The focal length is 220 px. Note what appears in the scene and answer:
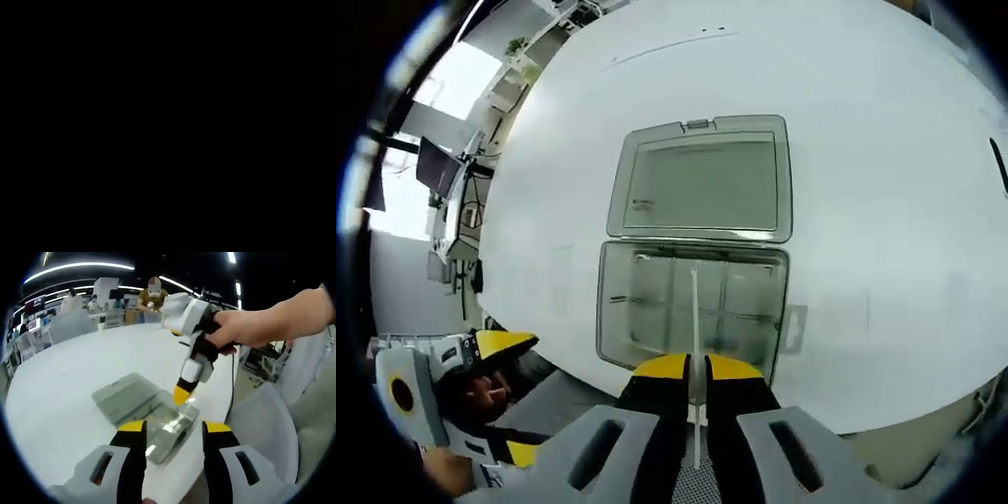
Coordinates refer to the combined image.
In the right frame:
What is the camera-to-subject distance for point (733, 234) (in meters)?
0.17

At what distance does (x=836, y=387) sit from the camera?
0.15m

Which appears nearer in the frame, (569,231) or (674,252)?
(674,252)

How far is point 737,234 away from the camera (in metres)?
0.17

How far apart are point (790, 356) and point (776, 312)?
0.148 feet

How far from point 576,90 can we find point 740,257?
501 mm

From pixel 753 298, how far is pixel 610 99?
1.229 feet

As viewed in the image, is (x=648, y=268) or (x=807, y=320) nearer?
(x=807, y=320)

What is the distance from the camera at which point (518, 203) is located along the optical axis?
0.36 meters

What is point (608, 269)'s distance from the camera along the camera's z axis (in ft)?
0.66

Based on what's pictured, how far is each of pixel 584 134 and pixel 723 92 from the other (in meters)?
0.23

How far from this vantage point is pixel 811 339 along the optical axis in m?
0.17

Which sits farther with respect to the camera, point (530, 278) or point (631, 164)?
point (530, 278)

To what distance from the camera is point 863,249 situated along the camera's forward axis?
15.9 centimetres

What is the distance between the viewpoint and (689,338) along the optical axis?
20.7 centimetres

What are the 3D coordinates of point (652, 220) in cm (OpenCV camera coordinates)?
(-3.4, -3.1, 19.9)

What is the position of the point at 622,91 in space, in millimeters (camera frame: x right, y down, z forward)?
(-111, -273, 283)
